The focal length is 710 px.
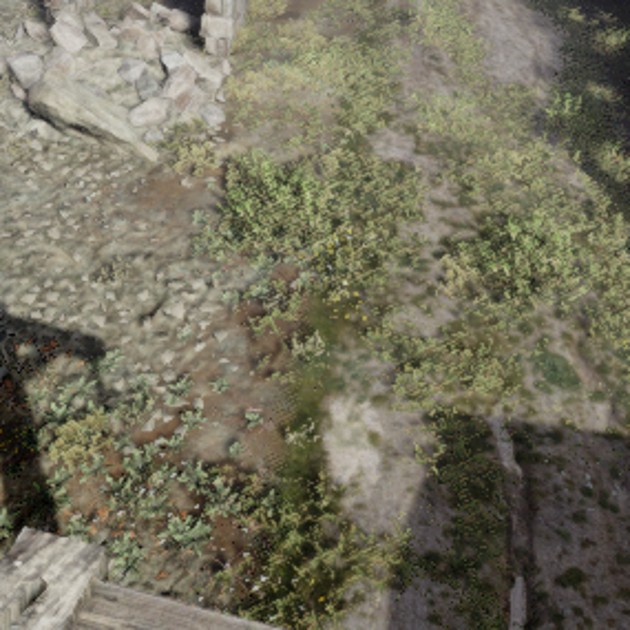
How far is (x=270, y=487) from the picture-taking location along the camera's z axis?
25.8 ft

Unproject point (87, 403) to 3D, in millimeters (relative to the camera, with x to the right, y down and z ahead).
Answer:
(-2520, 915, 8276)

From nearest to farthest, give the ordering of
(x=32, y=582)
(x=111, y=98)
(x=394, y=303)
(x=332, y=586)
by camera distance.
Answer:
1. (x=32, y=582)
2. (x=332, y=586)
3. (x=394, y=303)
4. (x=111, y=98)

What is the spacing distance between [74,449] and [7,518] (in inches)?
33.2

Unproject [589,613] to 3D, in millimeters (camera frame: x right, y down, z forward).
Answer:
(2668, 2818, 7186)

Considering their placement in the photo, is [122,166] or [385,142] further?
[385,142]

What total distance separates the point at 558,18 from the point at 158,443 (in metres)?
12.9

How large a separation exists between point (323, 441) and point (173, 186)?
482 cm

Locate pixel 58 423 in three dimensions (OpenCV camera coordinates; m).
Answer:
(-2.77, 1.11, 8.13)

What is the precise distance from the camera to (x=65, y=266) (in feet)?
31.6

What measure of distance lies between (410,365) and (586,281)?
3131 mm

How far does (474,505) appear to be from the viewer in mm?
7752

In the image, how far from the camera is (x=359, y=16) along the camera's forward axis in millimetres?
14716

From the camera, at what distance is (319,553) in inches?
290

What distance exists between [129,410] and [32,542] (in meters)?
5.93

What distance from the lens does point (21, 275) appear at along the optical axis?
31.2 feet

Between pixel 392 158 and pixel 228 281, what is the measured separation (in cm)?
373

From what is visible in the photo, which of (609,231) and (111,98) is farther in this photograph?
(111,98)

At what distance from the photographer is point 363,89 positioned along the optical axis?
12.8 meters

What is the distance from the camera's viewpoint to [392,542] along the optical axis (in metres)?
7.48

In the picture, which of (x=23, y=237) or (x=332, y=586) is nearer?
(x=332, y=586)

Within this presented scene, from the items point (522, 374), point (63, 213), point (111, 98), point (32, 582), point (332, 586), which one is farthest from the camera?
point (111, 98)

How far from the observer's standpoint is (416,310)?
31.0 ft
